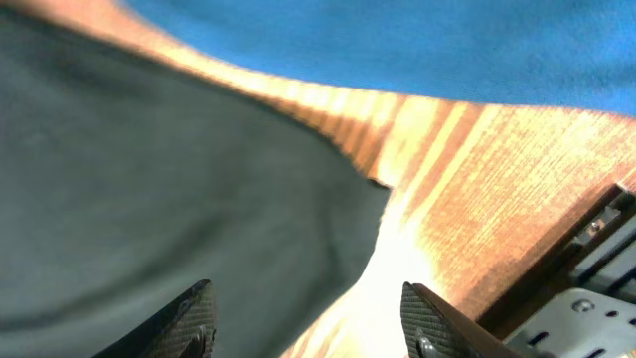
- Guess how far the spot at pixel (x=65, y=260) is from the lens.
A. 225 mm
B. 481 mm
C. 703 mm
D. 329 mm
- A.
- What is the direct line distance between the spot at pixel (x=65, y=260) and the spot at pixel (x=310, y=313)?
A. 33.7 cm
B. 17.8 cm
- B.
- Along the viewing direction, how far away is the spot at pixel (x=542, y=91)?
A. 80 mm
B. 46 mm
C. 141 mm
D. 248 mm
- C.
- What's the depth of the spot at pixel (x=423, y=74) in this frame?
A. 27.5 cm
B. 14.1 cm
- B.
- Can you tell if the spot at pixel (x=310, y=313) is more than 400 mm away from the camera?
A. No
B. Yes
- A.
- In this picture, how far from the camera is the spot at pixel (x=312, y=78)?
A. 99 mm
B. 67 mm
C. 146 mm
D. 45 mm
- C.
